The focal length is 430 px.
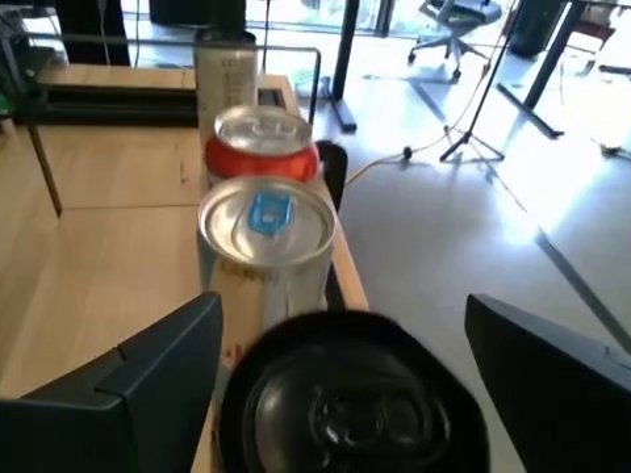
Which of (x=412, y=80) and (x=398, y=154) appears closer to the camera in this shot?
(x=398, y=154)

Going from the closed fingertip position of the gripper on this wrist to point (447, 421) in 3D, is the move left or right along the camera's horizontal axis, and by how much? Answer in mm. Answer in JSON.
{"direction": "right", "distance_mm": 18}

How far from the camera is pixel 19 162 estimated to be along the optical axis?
457mm

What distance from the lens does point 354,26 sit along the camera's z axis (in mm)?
2443

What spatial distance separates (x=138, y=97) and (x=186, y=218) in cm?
29.6

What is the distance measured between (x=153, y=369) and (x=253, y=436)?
1.23 inches

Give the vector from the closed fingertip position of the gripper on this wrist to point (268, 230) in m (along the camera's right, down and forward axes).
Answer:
(-0.028, -0.022, 0.052)

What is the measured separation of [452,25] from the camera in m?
3.133

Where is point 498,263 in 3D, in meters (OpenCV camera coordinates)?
(0.744, 0.109, 1.731)

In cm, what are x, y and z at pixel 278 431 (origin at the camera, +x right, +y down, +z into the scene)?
(-0.8, 4.0, 8.7)

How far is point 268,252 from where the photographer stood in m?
0.153

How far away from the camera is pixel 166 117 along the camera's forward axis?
548 millimetres

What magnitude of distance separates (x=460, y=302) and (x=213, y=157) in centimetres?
145.8

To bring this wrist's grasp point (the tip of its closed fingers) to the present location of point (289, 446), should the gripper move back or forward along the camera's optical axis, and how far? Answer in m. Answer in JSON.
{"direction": "back", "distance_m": 0.023}

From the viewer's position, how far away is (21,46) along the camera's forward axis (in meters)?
0.566

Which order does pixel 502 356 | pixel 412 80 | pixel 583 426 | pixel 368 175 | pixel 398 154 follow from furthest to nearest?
1. pixel 412 80
2. pixel 398 154
3. pixel 368 175
4. pixel 502 356
5. pixel 583 426

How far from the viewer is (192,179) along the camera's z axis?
47.5 cm

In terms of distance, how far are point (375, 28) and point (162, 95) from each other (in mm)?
3372

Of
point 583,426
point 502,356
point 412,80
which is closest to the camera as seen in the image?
point 583,426

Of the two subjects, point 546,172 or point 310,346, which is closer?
point 310,346

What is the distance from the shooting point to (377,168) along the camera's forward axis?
217.3 cm

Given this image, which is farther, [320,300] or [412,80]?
[412,80]

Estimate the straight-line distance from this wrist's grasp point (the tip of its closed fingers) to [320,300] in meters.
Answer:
0.064

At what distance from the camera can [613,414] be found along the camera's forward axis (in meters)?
0.061

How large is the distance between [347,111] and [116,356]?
2663mm

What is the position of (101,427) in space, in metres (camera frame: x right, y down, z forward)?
(-0.027, 0.024, 0.053)

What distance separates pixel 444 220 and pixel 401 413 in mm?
1913
